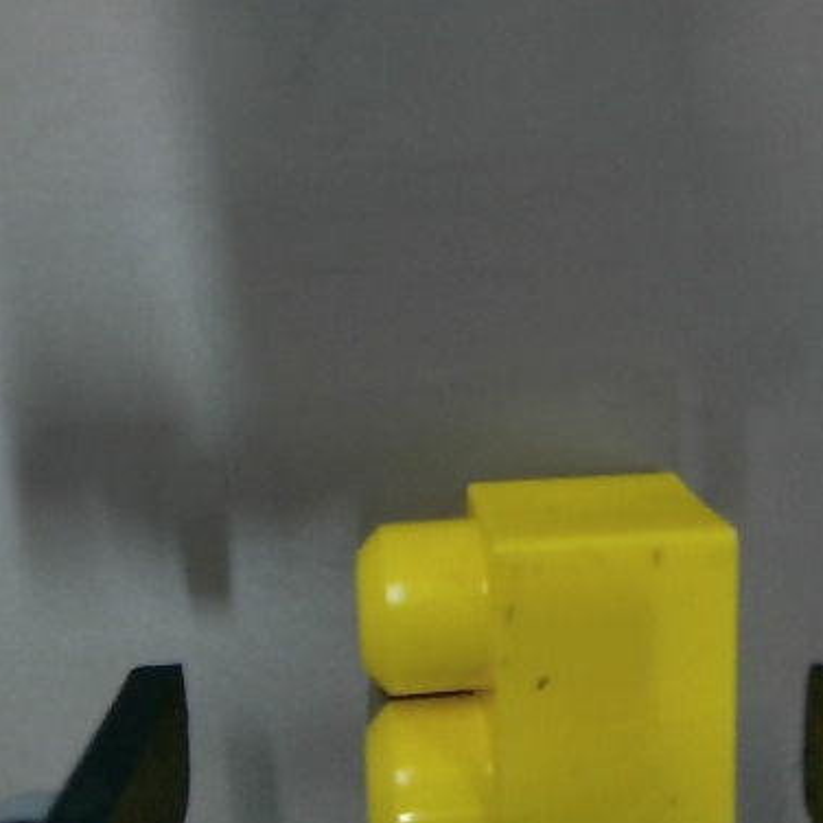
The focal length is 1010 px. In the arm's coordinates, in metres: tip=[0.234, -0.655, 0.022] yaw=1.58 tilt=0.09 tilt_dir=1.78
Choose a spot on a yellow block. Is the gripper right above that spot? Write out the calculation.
Yellow block: at (594, 662)
Going straight down, the gripper lands at: (502, 681)
Error right in the picture ≈ 0.013 m
Error up in the picture ≈ 0.007 m
Picture right, in the arm's axes = (cos(yaw), sin(yaw)) = (cos(1.58), sin(1.58)) = (-0.009, 1.000)
Picture up, in the arm's axes = (-sin(yaw), cos(yaw)) = (-1.000, -0.009)
Move = error right × picture right + error up × picture up = 0.013 × (-0.009, 1.000) + 0.007 × (-1.000, -0.009) = (-0.007, 0.013) m
Target = tip + move = (0.234, -0.655) + (-0.007, 0.013) = (0.227, -0.642) m
Length of the move = √((-0.007)² + 0.013²) = 0.015 m
Lined up (within 0.02 m)? 0.015 < 0.02, so yes
